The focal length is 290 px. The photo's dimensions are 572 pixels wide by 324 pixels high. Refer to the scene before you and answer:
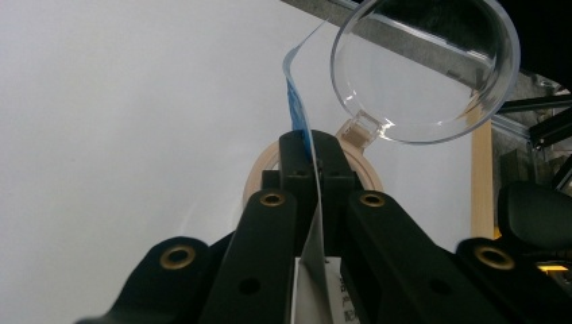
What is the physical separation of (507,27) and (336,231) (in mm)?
101

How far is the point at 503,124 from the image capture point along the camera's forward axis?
4.325 ft

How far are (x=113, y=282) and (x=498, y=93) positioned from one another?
0.25 m

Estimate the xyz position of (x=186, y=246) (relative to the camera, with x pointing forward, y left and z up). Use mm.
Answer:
(64, 21, -19)

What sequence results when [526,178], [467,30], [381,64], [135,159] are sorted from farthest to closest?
[526,178] → [135,159] → [381,64] → [467,30]

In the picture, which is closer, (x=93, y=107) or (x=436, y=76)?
(x=436, y=76)

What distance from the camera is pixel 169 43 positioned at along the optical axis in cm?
28.8

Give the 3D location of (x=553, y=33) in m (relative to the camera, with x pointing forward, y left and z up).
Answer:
(1.029, -0.953, 0.454)

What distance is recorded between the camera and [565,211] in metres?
0.36

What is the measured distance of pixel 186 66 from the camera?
28.2 cm

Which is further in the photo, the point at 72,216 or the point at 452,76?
the point at 72,216

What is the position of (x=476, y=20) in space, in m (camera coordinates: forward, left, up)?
(0.121, -0.080, 0.059)

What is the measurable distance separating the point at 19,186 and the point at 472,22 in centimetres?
29.5

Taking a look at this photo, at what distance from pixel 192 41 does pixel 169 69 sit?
43mm

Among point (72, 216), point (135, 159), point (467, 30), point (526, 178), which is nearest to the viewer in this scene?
point (467, 30)

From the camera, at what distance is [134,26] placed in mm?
287

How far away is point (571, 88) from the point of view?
124.2 centimetres

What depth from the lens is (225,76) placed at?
28.8 cm

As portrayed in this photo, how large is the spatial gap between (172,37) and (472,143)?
1.151 feet

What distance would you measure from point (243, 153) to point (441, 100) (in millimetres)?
164

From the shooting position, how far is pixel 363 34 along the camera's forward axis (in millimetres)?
140

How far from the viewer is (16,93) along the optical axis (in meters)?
0.23

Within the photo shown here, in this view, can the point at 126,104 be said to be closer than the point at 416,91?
No
